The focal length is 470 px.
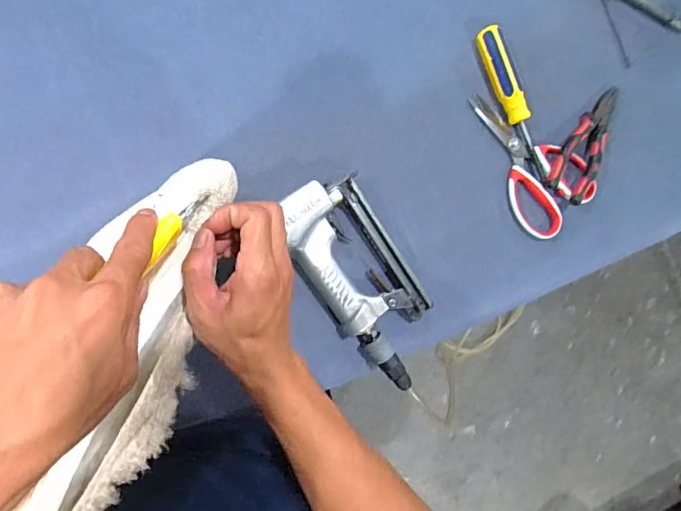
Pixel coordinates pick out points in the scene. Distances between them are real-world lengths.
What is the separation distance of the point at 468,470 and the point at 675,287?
0.815 meters

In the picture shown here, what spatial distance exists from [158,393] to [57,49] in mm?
391

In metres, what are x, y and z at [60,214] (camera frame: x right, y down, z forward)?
(-0.299, -0.044, 0.504)

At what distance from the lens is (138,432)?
312 millimetres

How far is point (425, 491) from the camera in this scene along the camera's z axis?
1.276 metres

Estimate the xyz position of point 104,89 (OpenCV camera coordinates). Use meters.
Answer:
(-0.249, -0.176, 0.499)

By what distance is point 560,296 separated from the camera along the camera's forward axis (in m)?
1.359

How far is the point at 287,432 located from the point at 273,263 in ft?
0.398

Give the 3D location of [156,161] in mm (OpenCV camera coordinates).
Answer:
(-199, -102, 512)

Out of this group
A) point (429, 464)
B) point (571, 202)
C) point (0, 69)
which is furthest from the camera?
point (429, 464)

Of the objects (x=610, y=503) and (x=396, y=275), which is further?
(x=610, y=503)

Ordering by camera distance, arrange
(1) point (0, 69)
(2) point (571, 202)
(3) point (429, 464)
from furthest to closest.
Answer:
(3) point (429, 464) → (2) point (571, 202) → (1) point (0, 69)

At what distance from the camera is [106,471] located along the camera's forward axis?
0.982 feet

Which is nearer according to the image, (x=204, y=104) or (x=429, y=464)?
(x=204, y=104)

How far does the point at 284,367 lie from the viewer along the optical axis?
347 millimetres

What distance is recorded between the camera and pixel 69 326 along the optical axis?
0.218 metres

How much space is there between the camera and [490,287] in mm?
591

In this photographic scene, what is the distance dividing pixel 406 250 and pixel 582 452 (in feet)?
3.987

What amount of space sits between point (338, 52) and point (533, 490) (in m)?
1.352

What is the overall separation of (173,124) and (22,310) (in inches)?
13.51

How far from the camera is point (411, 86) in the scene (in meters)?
0.544

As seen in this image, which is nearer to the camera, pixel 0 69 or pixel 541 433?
pixel 0 69

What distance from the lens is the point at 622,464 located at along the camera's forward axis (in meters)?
1.408
